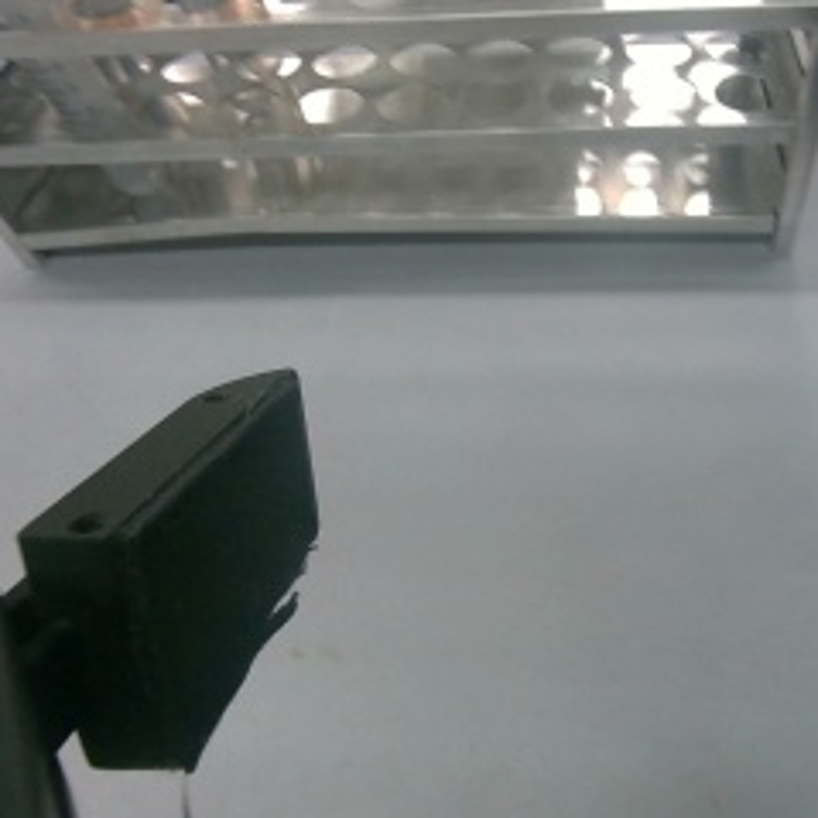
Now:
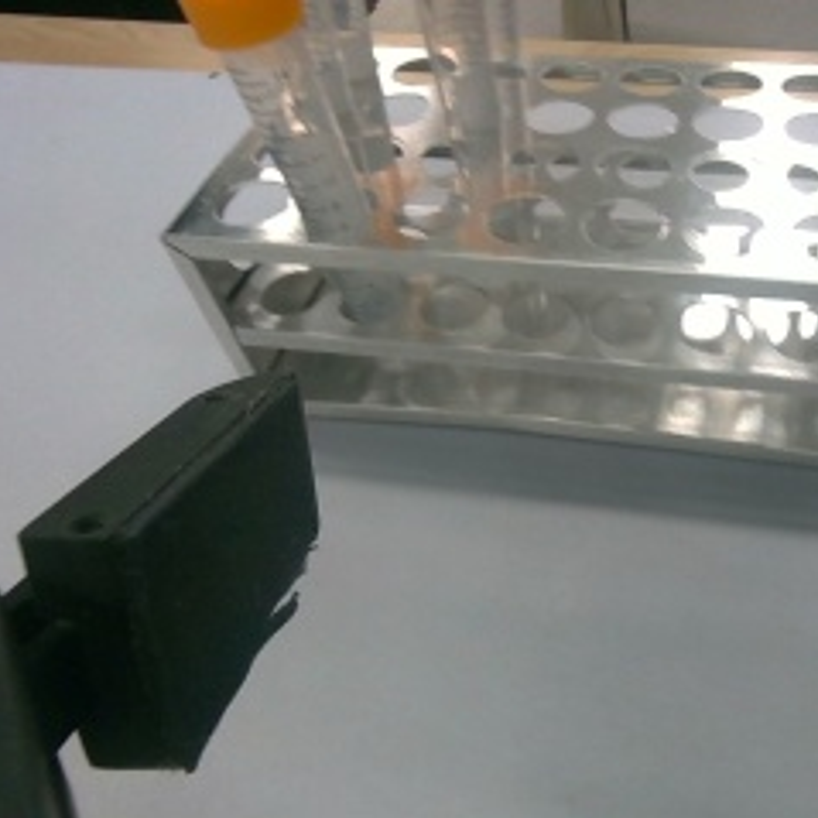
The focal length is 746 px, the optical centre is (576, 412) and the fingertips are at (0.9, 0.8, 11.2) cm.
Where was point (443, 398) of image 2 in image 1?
[220, 203]
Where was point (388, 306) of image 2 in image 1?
[140, 100]
